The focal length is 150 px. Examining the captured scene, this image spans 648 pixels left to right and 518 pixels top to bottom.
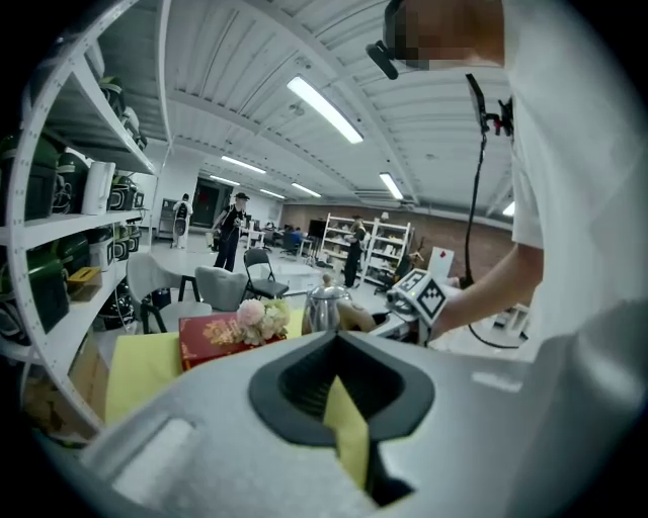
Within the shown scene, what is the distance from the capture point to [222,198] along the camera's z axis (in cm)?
464.6

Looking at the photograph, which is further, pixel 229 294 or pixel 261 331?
pixel 229 294

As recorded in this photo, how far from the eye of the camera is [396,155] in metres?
2.154

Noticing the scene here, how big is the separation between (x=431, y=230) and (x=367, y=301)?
2809mm

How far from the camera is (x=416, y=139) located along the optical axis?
1.802 metres

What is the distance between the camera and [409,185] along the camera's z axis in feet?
9.797

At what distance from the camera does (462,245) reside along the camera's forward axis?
333.7 cm

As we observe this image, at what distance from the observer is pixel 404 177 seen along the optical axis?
2.725 meters

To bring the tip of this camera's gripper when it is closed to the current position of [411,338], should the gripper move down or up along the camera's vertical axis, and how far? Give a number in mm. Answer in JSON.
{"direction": "down", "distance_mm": 94}

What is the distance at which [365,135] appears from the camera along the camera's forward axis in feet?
6.793

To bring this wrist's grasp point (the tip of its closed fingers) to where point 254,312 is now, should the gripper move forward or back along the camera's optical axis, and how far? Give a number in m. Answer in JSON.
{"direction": "forward", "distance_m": 0.221}

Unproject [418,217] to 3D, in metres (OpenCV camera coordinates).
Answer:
(2.553, -1.175, 4.069)

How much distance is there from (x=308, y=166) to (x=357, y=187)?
65.92 inches

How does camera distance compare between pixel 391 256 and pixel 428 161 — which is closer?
pixel 428 161

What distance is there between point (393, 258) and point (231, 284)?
4003 millimetres

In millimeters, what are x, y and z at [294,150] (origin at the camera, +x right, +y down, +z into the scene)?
(-782, -2238, 2776)

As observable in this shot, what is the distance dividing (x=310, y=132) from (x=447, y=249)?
13.928 feet

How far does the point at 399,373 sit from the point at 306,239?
5038 mm

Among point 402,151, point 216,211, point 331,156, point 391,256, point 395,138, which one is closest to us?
point 395,138

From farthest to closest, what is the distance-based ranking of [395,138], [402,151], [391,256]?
[391,256], [402,151], [395,138]

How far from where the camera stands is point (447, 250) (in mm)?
3240

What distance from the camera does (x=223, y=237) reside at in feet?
7.542

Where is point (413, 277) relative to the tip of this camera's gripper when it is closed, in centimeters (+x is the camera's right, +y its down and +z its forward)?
(15.0, -1.3, 16.4)

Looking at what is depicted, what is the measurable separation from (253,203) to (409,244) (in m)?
5.034

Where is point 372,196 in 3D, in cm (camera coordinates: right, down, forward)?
(122.0, -181.7, 435.4)

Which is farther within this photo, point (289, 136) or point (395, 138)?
point (289, 136)

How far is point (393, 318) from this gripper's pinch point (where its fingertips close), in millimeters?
185
